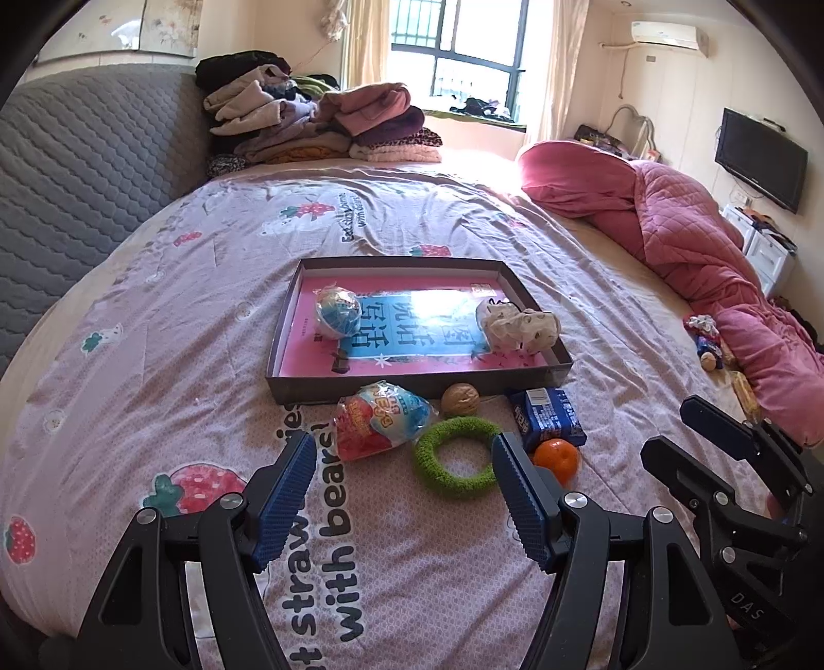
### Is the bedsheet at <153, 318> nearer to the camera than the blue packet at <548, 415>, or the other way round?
blue packet

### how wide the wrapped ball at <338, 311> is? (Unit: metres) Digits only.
0.046

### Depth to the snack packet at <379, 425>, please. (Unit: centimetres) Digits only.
22.0

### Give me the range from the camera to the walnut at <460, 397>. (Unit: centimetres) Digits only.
26.6

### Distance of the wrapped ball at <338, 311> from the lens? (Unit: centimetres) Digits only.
30.3

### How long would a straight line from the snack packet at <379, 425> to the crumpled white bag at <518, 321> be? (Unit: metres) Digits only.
0.177

